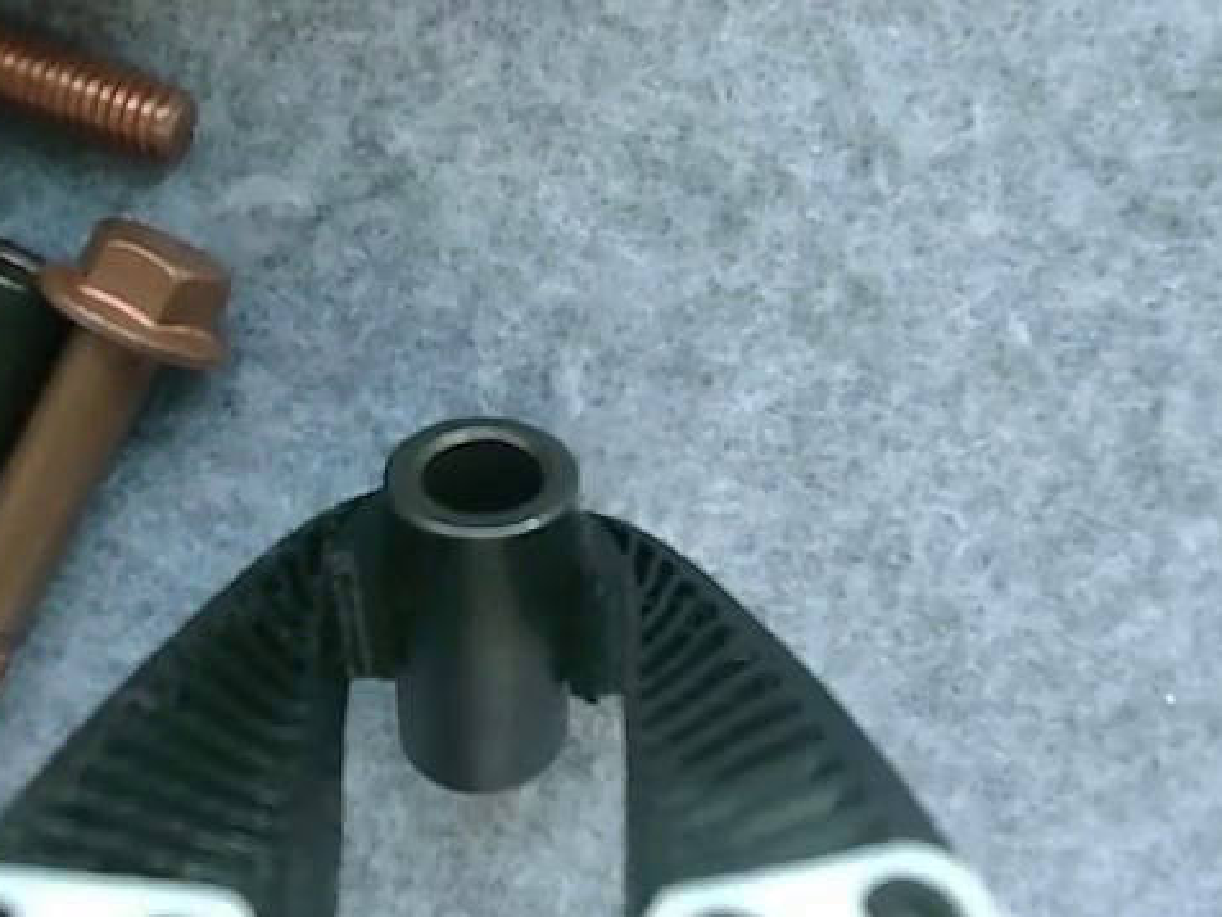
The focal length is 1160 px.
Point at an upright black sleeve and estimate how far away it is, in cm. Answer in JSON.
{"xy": [481, 615], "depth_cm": 10.6}
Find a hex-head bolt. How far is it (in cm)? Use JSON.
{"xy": [65, 458], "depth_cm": 12.1}
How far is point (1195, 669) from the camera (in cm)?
13.1
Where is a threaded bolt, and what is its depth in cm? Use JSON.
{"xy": [37, 47], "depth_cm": 12.1}
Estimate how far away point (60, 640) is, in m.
0.135
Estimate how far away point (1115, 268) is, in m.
0.130
